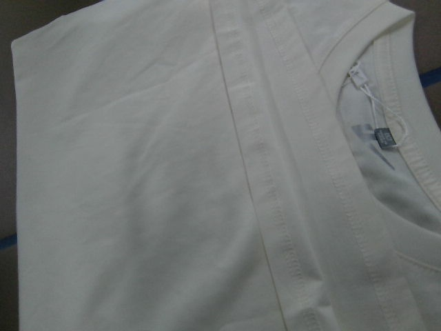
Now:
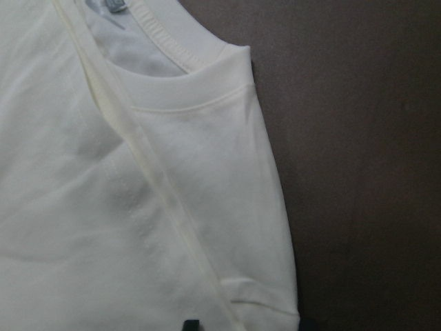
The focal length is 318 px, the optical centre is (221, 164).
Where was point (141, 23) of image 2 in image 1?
[412, 167]
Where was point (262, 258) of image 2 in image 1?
out of view
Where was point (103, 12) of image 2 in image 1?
[370, 144]
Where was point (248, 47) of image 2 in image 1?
out of view
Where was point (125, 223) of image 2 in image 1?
out of view
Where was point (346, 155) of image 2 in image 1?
out of view
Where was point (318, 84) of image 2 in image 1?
out of view
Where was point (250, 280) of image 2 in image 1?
out of view
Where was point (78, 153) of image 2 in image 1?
[333, 280]
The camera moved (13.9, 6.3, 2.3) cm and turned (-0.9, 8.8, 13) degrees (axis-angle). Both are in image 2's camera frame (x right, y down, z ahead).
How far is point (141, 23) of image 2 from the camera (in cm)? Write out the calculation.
Same point in image 1: (412, 167)
Lens distortion: small
Without the rotation = (412, 167) rotated by (0.9, -8.8, -13) degrees = (347, 127)
Shift in x = 347 - 141 = 206 px
Pixels from centre = 347 - 221 = 126 px
Depth = (focal length * move right - pixels from centre * move ahead) / shift = (318 * 13.9 - 126 * 2.3) / 206 = (4420.2 - 289.8) / 206 = 4130.4 / 206 = 20.1 cm
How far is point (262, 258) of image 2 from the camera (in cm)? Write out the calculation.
Same point in image 1: out of view, so can't triangulate
Estimated depth: about 15.6 cm
